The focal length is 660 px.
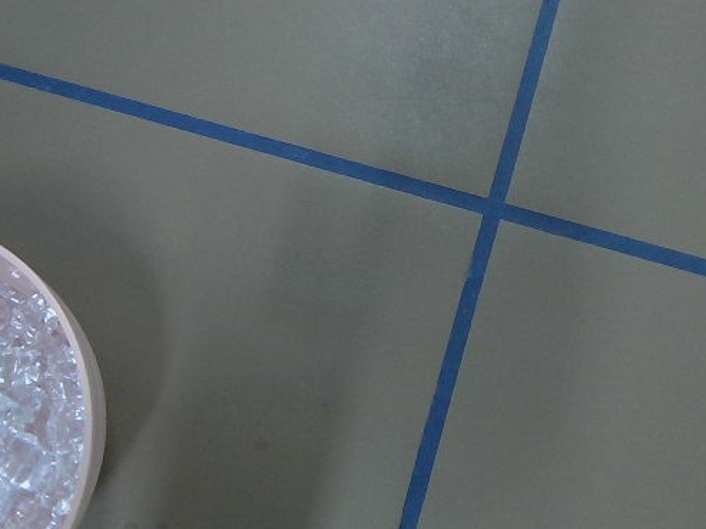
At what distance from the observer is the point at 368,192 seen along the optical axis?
403 millimetres

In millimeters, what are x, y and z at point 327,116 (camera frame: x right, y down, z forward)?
(-16, -92, 411)

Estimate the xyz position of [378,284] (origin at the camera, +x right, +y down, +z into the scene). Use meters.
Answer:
(0.015, 0.012, 0.393)

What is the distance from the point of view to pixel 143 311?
388 mm

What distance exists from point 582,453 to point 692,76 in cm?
23.9

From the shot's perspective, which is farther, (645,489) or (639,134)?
(639,134)

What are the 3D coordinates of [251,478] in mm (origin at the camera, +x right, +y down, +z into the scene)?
(-57, 121, 373)

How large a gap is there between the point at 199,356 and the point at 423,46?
236 mm

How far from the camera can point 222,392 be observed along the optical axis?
381 millimetres

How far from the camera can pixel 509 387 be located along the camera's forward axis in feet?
1.26

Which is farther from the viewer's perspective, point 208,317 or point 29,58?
point 29,58

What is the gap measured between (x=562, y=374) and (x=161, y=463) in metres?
0.23

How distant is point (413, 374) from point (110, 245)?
0.20m

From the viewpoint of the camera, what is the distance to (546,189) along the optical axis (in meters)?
0.41

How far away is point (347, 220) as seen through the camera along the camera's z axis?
15.74 inches

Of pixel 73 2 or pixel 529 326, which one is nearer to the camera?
pixel 529 326

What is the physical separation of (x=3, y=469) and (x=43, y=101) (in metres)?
0.23

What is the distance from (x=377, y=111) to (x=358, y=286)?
110mm

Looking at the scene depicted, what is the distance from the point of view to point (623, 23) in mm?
425

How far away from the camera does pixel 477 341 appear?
389 mm

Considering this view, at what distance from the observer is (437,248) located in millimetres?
398
